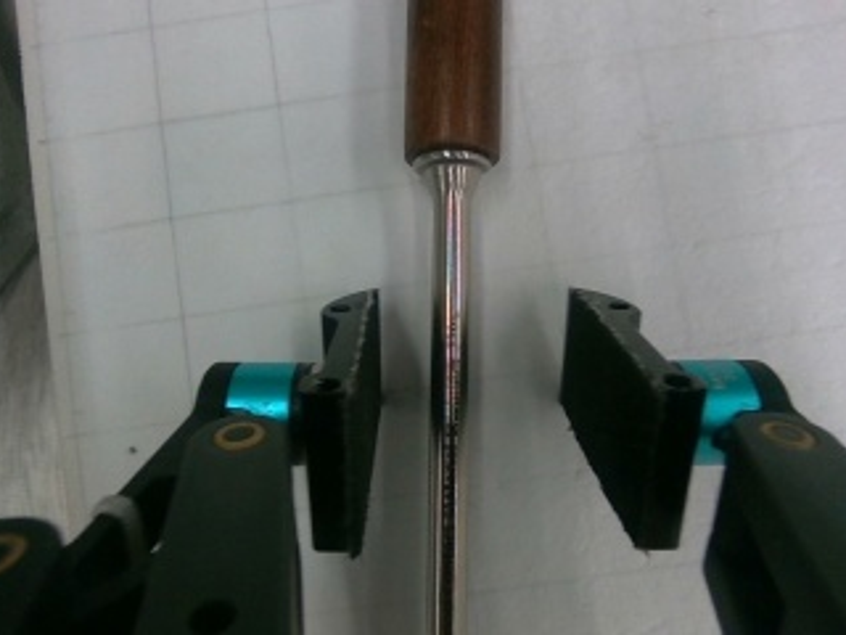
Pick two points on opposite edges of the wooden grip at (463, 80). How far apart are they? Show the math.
Physical size ≈ 1.6 cm
Edges: (409, 79), (499, 82)
Apparent size = sqrt((499 - 409)^2 + (82 - 79)^2) = 90 px
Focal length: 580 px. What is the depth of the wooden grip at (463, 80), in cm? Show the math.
Depth = focal length * physical size / apparent size = 580 * 1.6 / 90 = 10.3 cm
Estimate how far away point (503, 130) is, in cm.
11.2
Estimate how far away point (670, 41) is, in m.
0.112
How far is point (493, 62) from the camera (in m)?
0.101
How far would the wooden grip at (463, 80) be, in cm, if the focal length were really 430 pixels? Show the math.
Depth = focal length * physical size / apparent size = 430 * 1.6 / 90 = 7.6 cm
